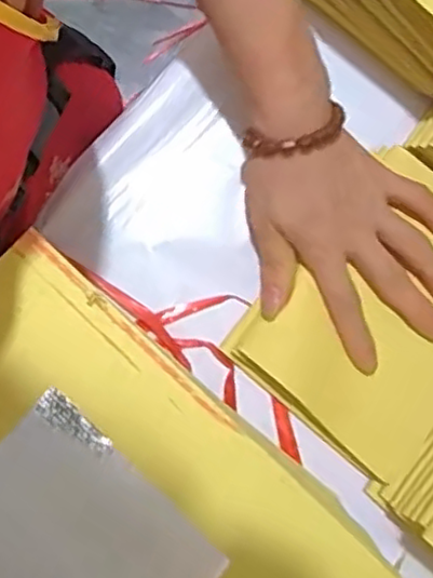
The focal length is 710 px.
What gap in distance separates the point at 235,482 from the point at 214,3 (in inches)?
8.95

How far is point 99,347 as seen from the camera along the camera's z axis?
325mm

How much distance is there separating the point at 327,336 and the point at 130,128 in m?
0.17

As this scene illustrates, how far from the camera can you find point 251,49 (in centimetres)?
35.7

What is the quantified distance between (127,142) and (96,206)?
1.81 inches

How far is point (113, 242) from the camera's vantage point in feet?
1.47

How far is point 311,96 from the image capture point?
0.37 metres

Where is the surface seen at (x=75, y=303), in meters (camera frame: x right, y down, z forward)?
(-0.064, 0.006, 0.325)

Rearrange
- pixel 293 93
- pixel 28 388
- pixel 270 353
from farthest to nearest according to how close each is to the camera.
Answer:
1. pixel 270 353
2. pixel 293 93
3. pixel 28 388

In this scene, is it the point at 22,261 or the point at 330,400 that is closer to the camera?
the point at 22,261

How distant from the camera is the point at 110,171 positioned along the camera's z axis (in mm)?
445

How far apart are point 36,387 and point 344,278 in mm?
189

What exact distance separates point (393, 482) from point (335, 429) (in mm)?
44

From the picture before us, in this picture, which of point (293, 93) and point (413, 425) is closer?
point (293, 93)

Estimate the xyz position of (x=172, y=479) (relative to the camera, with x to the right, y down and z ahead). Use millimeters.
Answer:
(-20, 79, 320)

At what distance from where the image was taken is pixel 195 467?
32.2 cm

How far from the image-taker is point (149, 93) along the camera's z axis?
0.44 m

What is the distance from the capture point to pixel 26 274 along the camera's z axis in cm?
32.3

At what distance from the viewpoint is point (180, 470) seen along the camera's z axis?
1.054ft

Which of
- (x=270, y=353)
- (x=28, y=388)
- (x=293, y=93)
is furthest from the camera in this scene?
(x=270, y=353)

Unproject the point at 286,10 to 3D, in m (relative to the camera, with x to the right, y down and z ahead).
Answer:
(0.037, -0.142, 0.350)

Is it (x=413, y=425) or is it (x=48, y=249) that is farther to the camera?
(x=413, y=425)

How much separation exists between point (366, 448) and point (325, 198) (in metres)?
0.14
